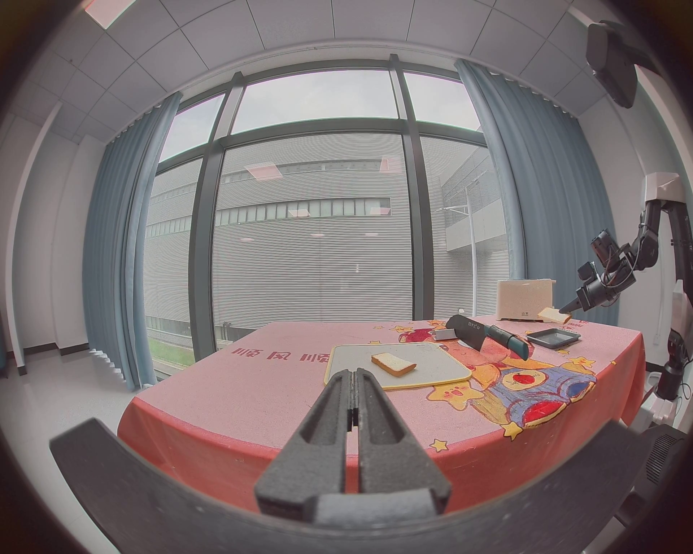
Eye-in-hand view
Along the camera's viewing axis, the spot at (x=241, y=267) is 118.4 centimeters out.
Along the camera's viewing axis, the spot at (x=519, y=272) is 85.9 centimeters out.
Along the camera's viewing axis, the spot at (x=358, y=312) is 114.9 centimeters out.
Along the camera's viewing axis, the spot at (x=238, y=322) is 118.1 centimeters out.
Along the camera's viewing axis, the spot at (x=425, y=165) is 109.7 centimeters out.
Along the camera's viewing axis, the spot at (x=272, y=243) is 117.5 centimeters out.
